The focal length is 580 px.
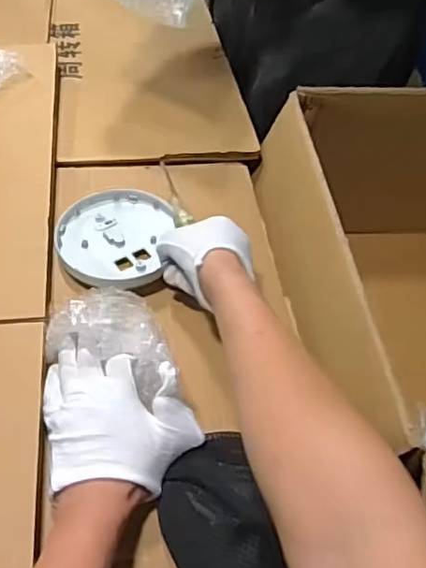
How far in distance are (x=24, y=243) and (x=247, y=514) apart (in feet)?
1.09

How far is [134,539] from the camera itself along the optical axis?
1.542ft

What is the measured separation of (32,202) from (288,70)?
441 millimetres

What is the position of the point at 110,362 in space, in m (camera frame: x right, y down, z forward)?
(-0.094, 0.068, 0.514)

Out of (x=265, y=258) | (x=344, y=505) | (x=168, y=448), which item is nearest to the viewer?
(x=344, y=505)

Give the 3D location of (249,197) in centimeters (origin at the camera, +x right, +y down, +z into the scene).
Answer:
(3.8, -10.5, 70.2)

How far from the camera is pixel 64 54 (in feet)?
2.69

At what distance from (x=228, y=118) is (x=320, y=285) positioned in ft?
0.94

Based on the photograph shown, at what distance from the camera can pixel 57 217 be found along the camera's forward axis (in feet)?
2.12

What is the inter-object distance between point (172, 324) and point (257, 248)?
5.34 inches

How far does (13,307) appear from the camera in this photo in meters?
0.56

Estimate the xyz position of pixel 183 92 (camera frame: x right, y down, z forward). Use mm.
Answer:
(-44, -269, 795)

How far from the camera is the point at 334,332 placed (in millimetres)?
579

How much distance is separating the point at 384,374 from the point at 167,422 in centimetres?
18.6

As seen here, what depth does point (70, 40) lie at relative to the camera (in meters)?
0.84

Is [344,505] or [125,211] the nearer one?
[344,505]

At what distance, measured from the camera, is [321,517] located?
0.33 meters

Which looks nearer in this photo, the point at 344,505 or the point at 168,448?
the point at 344,505

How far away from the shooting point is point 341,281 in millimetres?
588

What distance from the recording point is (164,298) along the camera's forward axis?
0.61 meters

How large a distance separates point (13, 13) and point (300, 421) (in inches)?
31.00

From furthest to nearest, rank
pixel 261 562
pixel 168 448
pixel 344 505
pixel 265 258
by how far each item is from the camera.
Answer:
pixel 265 258 > pixel 168 448 > pixel 261 562 > pixel 344 505
